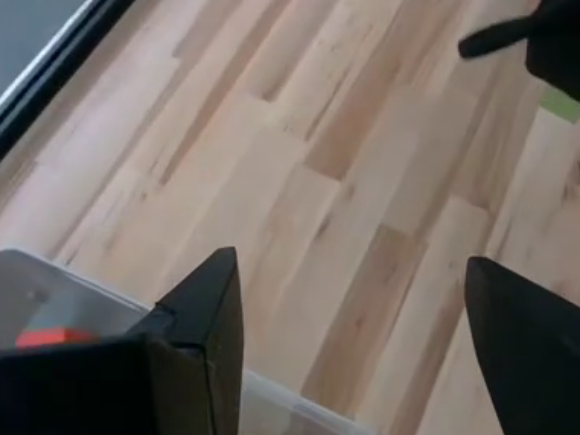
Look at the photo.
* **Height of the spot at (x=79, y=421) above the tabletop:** 344 millimetres
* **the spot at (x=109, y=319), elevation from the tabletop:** 0 millimetres
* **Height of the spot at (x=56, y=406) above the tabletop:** 345 millimetres
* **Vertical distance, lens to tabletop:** 389 millimetres
